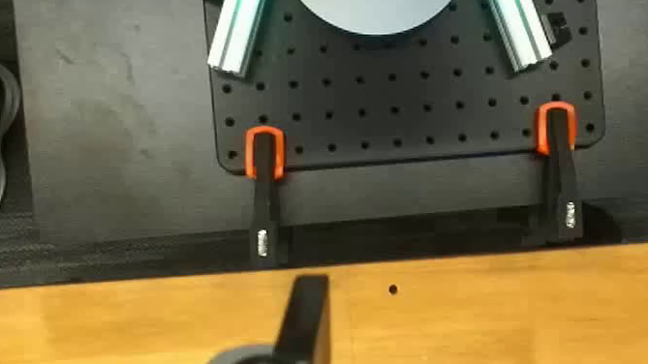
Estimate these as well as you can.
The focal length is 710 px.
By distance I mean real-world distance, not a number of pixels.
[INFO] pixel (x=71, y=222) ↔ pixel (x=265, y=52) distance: 233 millimeters
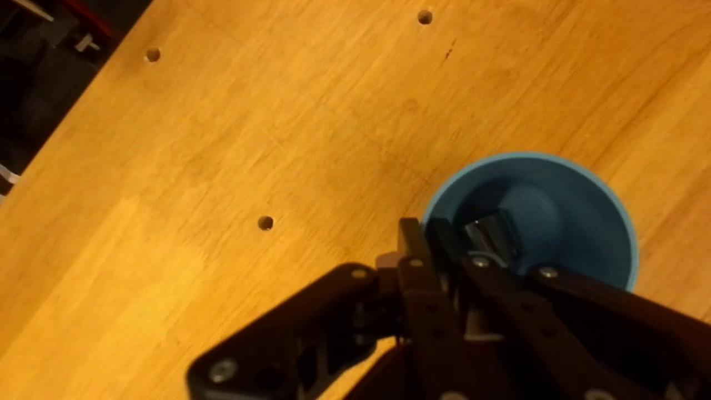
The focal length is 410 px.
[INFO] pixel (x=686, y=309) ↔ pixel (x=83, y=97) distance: 390 millimeters
